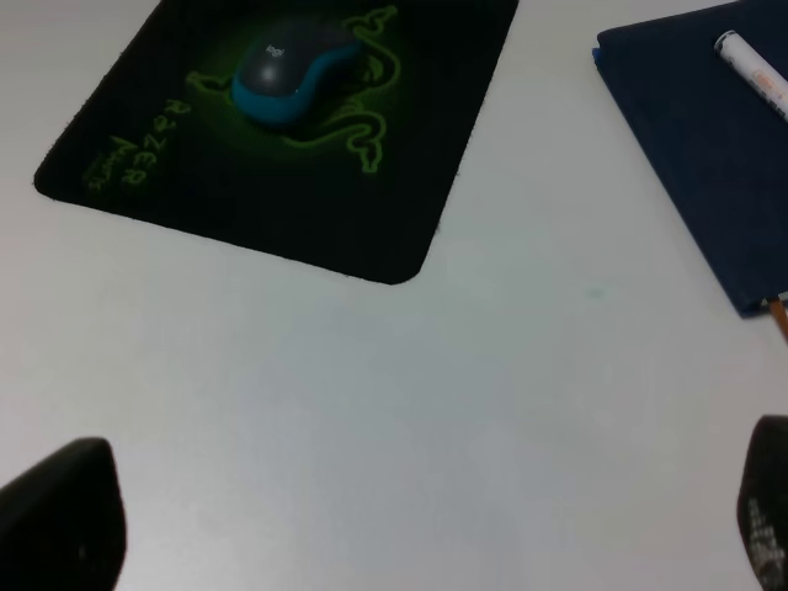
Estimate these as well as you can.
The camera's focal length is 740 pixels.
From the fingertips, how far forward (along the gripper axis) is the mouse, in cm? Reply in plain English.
36.5cm from the fingertips.
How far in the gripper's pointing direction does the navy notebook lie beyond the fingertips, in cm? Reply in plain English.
Still 33.4cm.
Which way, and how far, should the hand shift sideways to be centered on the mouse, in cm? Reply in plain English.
Roughly 7.3cm to the left.
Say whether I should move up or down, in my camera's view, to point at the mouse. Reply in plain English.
Up in the wrist-cam view.
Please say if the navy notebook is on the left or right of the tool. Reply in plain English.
From what I can see, right.
